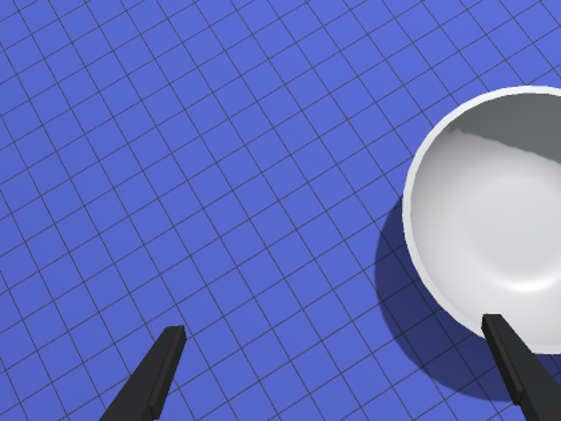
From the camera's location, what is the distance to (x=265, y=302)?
217mm

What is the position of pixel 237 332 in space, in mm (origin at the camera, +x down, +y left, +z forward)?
(52, 18, 217)

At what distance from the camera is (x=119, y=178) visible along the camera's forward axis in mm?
237

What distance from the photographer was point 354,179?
219 mm

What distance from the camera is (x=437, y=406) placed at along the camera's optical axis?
19.9cm

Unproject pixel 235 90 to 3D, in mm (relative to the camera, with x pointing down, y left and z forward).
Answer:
(-57, 21, 235)

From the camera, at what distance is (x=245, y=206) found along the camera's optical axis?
0.225 metres

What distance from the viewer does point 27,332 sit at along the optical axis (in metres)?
0.232

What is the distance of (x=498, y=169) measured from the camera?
0.673ft

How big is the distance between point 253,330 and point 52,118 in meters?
0.139

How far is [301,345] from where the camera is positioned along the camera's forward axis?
212 millimetres
